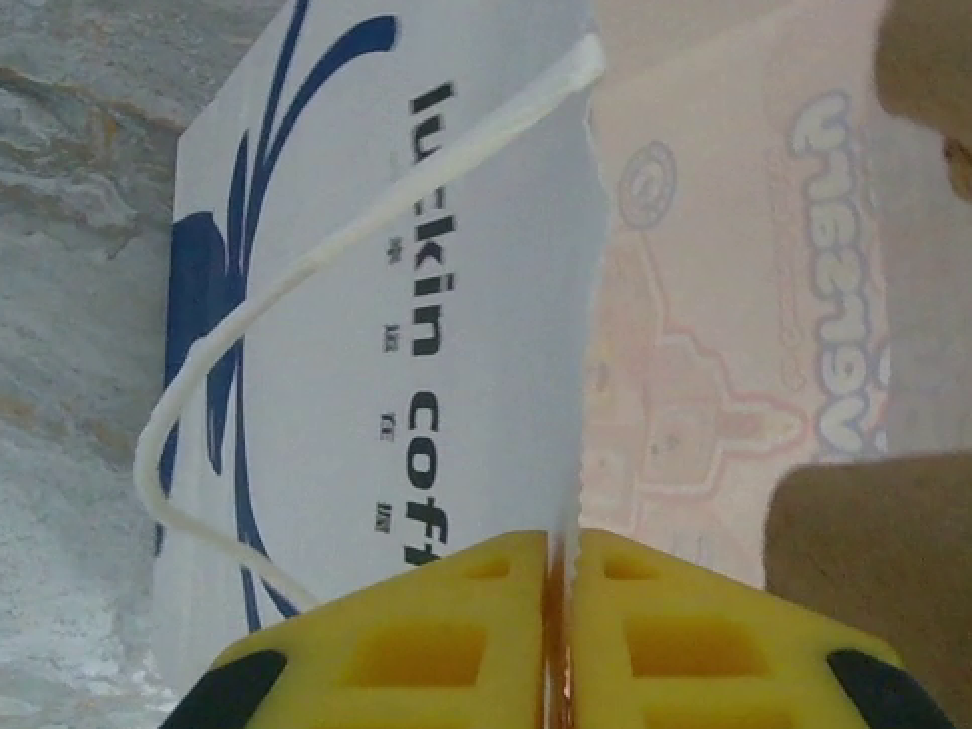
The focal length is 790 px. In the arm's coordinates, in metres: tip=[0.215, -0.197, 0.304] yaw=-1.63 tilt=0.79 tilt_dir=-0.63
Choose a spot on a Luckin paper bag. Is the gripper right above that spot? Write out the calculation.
Luckin paper bag: pixel (388, 426)
Going straight down, the gripper lands at: (433, 534)
Error right in the image ≈ -0.004 m
Error up in the image ≈ 0.018 m
Image right, in the arm's axes = (cos(yaw), sin(yaw)) = (cos(-1.63), sin(-1.63)) = (-0.059, -0.998)
Image up, in the arm's axes = (-sin(yaw), cos(yaw)) = (0.998, -0.059)
Move = error right · image right + error up · image up = -0.004 · (-0.059, -0.998) + 0.018 · (0.998, -0.059) = (0.018, 0.003) m
Target = tip + move = (0.215, -0.197) + (0.018, 0.003) = (0.233, -0.194) m
Distance to move = √(0.018² + 0.003²) = 0.018 m
Lined up (within 0.02 m)? 0.018 < 0.02, so yes
